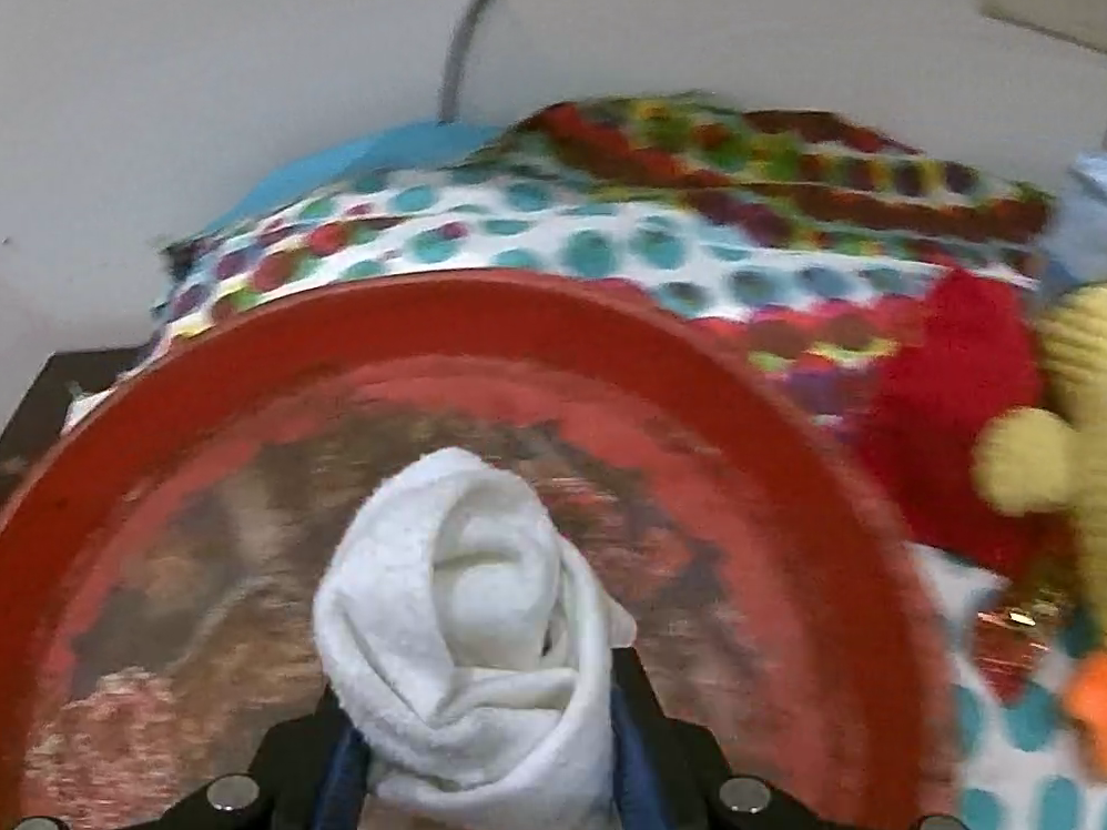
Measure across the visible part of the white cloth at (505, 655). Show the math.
True span ≈ 4.1 cm
Opposite edges: (318, 650), (610, 659)
Span in pixels = √((610 − 318)² + (659 − 650)²) = 292 px
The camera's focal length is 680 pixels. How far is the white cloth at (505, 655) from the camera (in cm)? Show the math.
Depth = focal length × true span / span in pixels = 680 × 4.1 / 292 = 9.5 cm
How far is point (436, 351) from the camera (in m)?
0.268
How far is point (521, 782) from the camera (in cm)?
8.5
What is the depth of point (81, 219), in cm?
45.6
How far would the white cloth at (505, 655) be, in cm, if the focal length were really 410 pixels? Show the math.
Depth = focal length × true span / span in pixels = 410 × 4.1 / 292 = 5.8 cm
